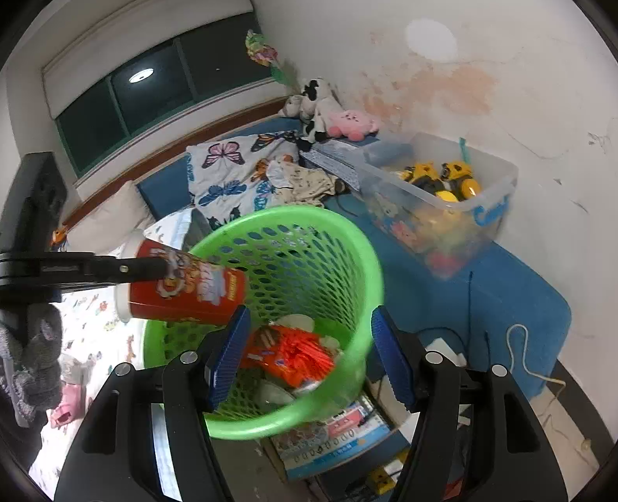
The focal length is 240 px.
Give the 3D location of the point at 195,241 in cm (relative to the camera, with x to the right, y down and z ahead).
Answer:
(-25.2, -2.0, 49.3)

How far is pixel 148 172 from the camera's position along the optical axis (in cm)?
121.5

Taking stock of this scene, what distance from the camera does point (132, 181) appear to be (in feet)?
3.355

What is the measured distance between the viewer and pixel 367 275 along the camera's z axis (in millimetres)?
187

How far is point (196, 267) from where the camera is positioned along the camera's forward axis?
20.0 centimetres

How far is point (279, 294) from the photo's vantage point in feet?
1.296

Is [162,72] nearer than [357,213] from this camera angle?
No

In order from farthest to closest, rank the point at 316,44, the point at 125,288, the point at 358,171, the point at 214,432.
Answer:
the point at 316,44 → the point at 358,171 → the point at 125,288 → the point at 214,432

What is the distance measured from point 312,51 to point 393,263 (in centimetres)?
123.5

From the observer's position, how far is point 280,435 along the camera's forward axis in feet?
1.069

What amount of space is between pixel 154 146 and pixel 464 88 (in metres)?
2.029

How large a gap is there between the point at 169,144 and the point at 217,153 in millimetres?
748

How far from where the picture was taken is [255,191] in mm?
1064

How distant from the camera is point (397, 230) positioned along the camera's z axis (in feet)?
2.103

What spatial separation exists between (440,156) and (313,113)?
0.700 meters

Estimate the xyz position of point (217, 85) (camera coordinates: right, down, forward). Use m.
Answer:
(-0.773, -1.386, 1.564)

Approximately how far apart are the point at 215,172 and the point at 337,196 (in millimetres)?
603

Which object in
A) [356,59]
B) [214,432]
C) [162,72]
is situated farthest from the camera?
[162,72]

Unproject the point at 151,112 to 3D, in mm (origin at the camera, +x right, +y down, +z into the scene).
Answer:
(-1341, -1169, 1455)

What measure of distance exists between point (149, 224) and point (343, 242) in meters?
1.215

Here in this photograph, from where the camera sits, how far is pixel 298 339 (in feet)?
0.983

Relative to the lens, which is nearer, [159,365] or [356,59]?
[159,365]

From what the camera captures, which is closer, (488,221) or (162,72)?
(488,221)
